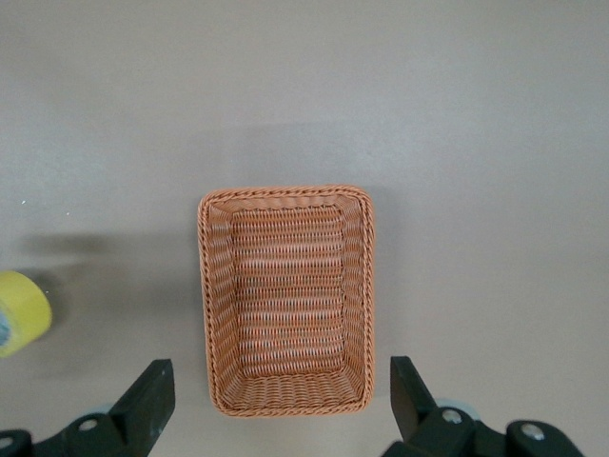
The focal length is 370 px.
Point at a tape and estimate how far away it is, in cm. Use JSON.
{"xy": [26, 313], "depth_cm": 49.1}
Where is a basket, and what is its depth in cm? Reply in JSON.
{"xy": [286, 251], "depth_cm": 56.9}
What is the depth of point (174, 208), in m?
0.565
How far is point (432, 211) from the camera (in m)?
0.567
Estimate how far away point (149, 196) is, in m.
0.563
